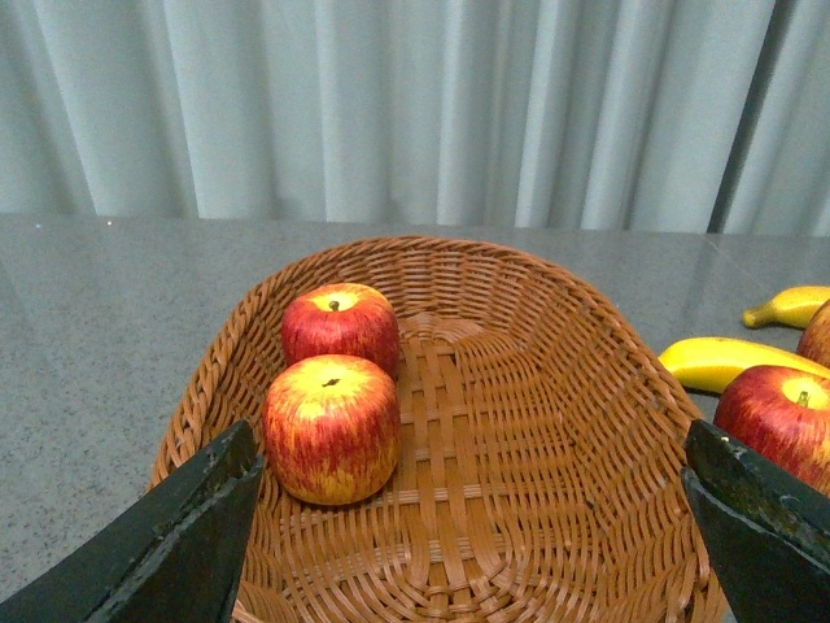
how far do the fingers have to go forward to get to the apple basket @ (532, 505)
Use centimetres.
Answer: 10 centimetres
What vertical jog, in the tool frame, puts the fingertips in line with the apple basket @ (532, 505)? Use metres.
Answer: down: 0.14 metres
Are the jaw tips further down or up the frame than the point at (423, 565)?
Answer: up
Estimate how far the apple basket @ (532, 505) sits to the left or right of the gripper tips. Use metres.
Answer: right: 0.05 metres
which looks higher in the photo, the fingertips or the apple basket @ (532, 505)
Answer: the fingertips
